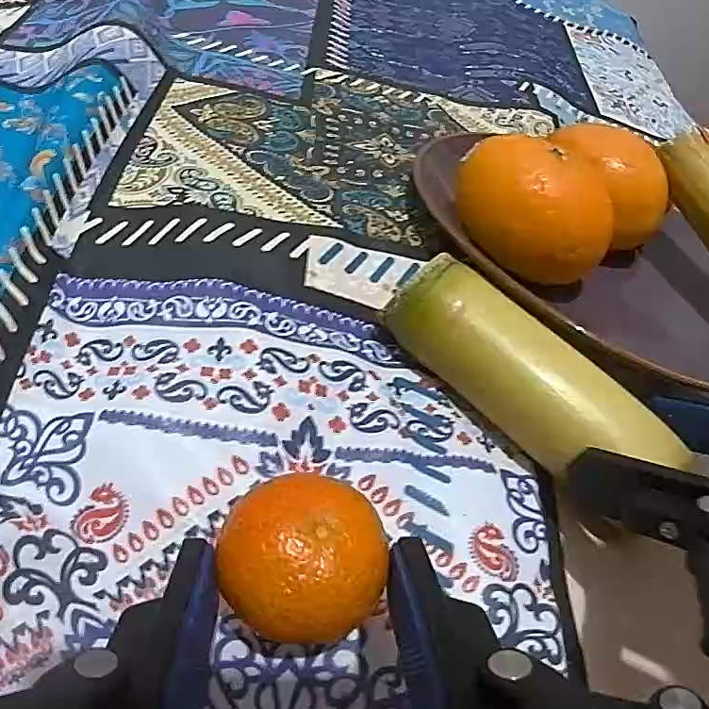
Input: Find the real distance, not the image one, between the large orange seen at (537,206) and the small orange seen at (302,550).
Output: approximately 0.144 m
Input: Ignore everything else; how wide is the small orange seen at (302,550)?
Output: approximately 0.033 m
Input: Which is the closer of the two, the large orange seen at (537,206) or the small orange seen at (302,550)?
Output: the small orange
